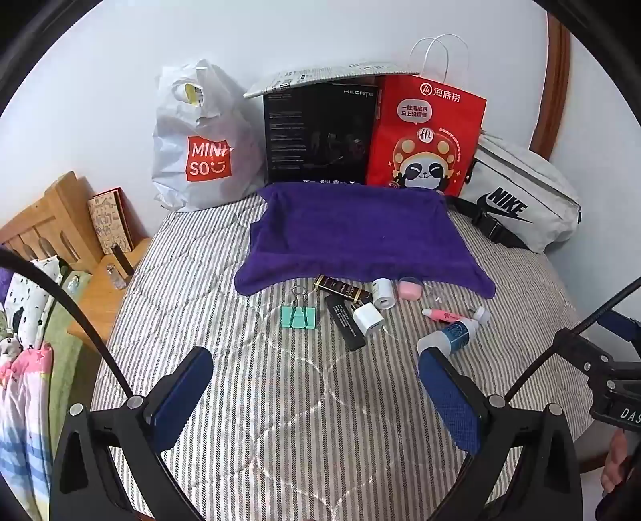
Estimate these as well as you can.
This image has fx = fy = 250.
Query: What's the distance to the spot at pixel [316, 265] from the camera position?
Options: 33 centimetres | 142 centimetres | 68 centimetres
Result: 33 centimetres
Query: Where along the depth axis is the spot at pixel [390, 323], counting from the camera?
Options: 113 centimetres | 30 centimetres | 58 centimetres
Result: 30 centimetres
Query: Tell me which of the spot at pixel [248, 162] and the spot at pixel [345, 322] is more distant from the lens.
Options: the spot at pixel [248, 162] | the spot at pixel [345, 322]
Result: the spot at pixel [248, 162]
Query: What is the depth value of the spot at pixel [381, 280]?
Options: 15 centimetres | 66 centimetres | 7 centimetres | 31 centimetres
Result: 31 centimetres
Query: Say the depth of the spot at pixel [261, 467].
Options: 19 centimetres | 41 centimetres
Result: 19 centimetres
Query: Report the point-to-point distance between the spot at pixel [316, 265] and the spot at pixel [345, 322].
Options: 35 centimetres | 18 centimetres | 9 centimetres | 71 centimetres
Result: 9 centimetres
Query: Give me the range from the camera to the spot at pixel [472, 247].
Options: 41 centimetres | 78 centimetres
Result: 41 centimetres
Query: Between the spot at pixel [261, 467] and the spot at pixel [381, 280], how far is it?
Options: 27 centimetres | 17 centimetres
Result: 27 centimetres
